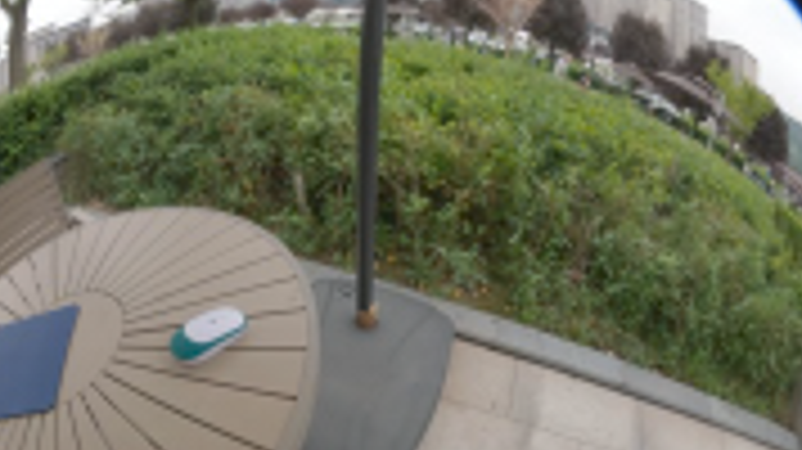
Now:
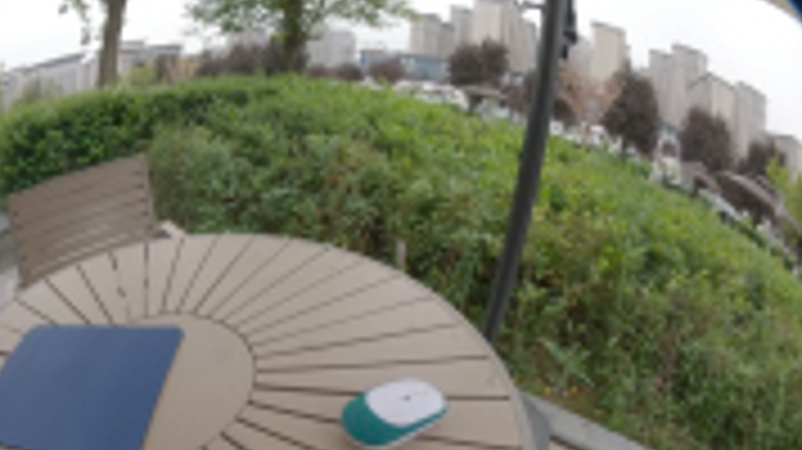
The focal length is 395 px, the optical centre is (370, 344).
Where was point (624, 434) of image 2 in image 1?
[536, 326]
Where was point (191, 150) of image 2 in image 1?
[99, 128]
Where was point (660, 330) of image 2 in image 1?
[568, 225]
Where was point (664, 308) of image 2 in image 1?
[567, 203]
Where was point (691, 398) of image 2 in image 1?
[609, 288]
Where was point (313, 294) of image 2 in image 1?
[170, 253]
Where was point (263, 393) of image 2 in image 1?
[128, 338]
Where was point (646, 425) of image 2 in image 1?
[563, 317]
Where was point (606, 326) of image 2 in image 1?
[508, 225]
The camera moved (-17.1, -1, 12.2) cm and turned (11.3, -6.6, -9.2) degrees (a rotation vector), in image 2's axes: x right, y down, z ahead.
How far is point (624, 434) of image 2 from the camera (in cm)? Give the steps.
In image 1: (536, 326)
Lens distortion: too large to triangulate
Estimated depth ≈ 139.4 cm
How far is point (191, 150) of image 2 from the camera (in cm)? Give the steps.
In image 1: (99, 128)
Lens distortion: too large to triangulate
Estimated depth ≈ 218.1 cm
